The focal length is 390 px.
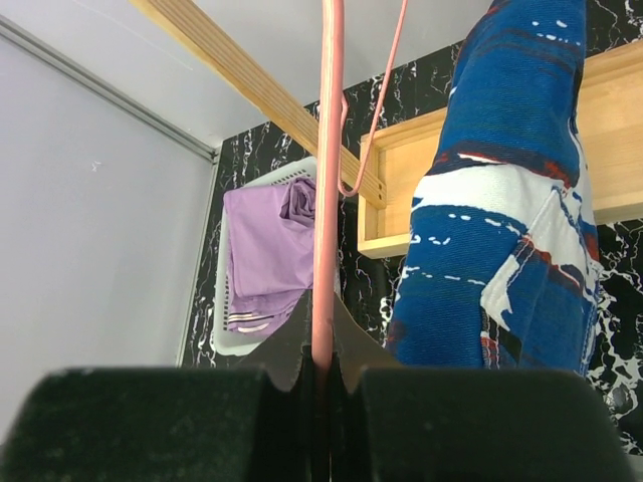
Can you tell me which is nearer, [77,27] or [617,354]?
[617,354]

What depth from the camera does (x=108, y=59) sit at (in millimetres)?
867

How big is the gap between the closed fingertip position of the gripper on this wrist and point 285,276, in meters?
0.601

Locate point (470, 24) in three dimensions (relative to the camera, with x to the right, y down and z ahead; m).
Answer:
(0.273, -0.414, 0.731)

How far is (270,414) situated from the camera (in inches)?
1.61

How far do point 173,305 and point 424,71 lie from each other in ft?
2.694

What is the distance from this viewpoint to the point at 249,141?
1.066m

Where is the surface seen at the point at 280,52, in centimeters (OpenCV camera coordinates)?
(-9.4, -40.4, 82.1)

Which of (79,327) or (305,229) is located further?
(79,327)

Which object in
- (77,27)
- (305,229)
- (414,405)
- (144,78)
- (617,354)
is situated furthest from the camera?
(144,78)

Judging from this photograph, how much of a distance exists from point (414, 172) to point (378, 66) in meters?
0.284

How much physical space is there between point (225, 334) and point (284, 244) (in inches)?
8.06

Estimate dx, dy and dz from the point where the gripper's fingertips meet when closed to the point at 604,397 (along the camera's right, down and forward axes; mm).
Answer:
(336, 163, 316)

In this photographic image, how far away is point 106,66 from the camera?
2.913 feet

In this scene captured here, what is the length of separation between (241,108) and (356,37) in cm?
36.4

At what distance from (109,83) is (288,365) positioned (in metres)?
1.088

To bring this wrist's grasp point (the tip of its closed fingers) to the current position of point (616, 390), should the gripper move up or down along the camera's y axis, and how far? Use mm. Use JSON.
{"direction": "down", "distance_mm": 153}

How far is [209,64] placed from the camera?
16.73 inches

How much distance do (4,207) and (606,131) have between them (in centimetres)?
105.2

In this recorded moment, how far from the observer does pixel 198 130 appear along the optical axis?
43.52 inches

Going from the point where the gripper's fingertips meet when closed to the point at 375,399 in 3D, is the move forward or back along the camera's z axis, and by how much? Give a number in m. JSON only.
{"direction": "back", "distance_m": 0.117}

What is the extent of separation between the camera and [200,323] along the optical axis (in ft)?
3.082

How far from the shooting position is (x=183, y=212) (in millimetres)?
1098

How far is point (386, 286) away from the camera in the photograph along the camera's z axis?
68.5cm

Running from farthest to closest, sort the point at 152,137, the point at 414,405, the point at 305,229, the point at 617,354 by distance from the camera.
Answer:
the point at 152,137, the point at 305,229, the point at 617,354, the point at 414,405

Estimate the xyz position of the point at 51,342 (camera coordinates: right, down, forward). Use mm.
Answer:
(-562, 200, 798)
